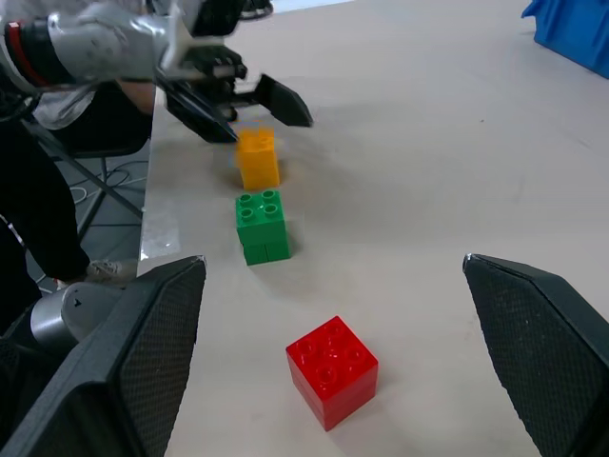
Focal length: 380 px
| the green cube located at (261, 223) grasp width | 3.0 cm |
